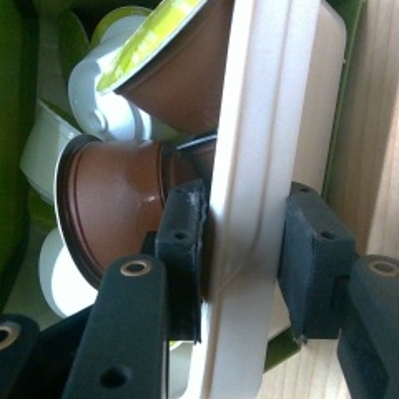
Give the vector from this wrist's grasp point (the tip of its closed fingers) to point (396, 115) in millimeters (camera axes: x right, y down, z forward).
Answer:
(51, -33, 1)

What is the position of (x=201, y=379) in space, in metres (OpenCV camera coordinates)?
(0.001, 0.045, 0.090)

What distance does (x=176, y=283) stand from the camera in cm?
7.5

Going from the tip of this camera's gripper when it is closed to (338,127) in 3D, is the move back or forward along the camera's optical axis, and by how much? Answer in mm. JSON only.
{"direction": "forward", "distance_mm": 27}

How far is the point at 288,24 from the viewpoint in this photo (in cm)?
8.2

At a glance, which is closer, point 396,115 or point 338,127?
point 396,115

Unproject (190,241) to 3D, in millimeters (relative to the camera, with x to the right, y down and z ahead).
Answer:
(-2, 9, 74)

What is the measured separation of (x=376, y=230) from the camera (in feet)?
0.389

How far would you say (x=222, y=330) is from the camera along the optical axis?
0.293ft

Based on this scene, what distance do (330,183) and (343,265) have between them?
0.239 feet

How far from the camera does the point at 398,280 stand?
0.067 m

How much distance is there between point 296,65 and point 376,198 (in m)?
0.060

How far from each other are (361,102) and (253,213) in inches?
2.76

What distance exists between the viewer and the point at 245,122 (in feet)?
0.272

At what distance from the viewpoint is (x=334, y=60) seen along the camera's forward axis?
0.390 feet

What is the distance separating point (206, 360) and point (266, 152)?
0.053 meters

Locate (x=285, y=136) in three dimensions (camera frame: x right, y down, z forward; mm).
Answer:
(21, -15, 87)

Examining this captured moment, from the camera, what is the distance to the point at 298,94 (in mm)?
86

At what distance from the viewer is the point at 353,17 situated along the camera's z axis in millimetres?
124

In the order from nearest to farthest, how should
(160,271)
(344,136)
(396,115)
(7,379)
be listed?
(7,379)
(160,271)
(396,115)
(344,136)

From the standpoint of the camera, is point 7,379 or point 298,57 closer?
point 7,379

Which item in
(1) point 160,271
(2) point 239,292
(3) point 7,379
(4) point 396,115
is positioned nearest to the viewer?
(3) point 7,379

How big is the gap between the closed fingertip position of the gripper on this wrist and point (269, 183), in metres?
0.027

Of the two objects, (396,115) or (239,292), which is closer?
(239,292)

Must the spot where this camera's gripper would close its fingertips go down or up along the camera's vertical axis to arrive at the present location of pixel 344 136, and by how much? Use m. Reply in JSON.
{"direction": "up", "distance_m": 0.030}

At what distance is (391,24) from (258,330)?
0.348 ft

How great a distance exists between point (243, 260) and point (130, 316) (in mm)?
38
